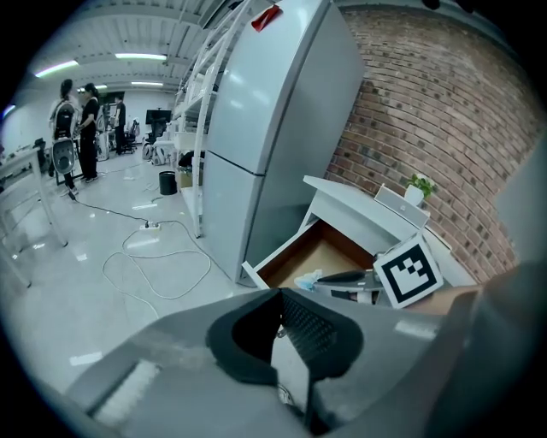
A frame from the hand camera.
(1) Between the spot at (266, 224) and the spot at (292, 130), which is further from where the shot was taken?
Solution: Of the spot at (292, 130) and the spot at (266, 224), the more remote from the camera is the spot at (266, 224).
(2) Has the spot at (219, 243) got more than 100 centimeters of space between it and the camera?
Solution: no
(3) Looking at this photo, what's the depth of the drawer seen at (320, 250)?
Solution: From the lens, the drawer seen at (320, 250) is about 43.0 centimeters away.
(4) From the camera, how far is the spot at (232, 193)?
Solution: The spot at (232, 193) appears at a camera distance of 49.9 centimeters.
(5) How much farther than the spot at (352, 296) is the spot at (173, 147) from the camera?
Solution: The camera's distance to the spot at (173, 147) is greater than its distance to the spot at (352, 296) by 95.2 centimeters.
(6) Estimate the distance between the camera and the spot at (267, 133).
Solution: The distance between the camera and the spot at (267, 133) comes out to 32.8 centimeters.
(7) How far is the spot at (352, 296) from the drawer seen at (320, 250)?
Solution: From the spot at (352, 296) to the drawer seen at (320, 250) it is 28.3 centimeters.
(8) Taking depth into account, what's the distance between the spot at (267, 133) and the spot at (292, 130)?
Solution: Measured in 3D, the distance from the spot at (267, 133) to the spot at (292, 130) is 11.5 centimeters.
